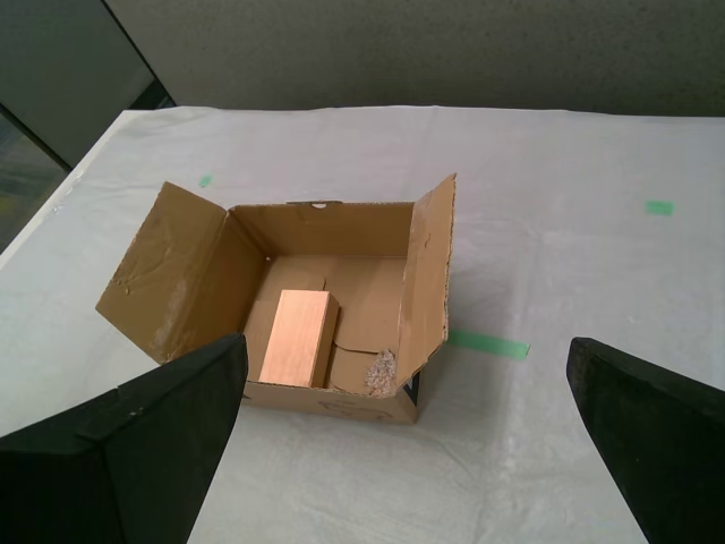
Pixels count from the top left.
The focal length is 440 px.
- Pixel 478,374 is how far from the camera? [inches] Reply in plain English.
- Pixel 478,374 appears at a camera distance of 15.5 in.
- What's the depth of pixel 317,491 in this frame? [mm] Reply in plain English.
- The z-distance from the camera to pixel 317,491 is 373 mm.
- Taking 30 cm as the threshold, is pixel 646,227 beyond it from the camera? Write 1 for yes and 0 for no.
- 1
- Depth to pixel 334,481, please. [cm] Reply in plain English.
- In this image, the depth of pixel 334,481 is roughly 37.5 cm.
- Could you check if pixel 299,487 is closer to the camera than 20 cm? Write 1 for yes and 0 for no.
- 0
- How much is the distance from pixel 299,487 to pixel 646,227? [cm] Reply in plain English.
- The 3D distance between pixel 299,487 and pixel 646,227 comes to 41.2 cm.
